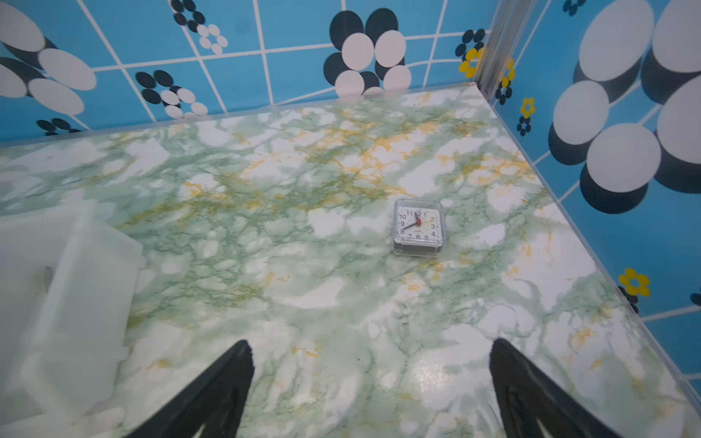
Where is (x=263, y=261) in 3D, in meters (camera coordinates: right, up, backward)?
(-0.117, -0.053, -0.288)

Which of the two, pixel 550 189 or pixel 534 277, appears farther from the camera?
pixel 550 189

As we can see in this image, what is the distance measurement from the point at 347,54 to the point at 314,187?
0.23 meters

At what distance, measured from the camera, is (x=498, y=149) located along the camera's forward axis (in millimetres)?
384

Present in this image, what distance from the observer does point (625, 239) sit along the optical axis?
12.29 inches

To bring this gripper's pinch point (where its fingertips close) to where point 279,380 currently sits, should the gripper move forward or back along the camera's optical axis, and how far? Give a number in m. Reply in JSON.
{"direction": "forward", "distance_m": 0.136}

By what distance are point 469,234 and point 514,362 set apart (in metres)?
0.25

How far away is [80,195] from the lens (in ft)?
1.08

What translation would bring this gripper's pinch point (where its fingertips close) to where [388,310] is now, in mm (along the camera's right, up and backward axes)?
(29, -47, -169)

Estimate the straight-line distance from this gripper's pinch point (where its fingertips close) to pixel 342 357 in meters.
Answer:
0.17

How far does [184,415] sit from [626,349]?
37.2cm

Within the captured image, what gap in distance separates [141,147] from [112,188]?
0.07 metres

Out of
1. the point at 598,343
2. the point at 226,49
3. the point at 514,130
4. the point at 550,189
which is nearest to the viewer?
the point at 598,343

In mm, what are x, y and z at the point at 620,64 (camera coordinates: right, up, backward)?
(306, 166, -291)

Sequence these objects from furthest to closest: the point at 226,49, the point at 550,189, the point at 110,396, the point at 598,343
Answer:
the point at 550,189
the point at 226,49
the point at 598,343
the point at 110,396

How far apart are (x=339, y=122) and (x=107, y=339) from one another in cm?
36.8

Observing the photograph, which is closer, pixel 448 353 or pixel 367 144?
pixel 448 353

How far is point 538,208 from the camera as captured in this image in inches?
13.05

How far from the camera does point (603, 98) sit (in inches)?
12.34

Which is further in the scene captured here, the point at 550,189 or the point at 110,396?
the point at 550,189

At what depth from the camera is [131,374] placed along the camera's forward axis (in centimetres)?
23.0

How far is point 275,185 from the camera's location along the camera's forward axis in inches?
13.57

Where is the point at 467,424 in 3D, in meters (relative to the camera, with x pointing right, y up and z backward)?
(0.092, -0.175, -0.216)

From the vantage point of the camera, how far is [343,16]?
1.237 feet

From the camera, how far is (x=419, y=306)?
266 millimetres

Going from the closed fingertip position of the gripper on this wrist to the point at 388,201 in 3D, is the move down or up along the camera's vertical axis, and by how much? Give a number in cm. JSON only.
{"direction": "up", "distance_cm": 6.6}

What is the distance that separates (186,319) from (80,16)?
0.39 metres
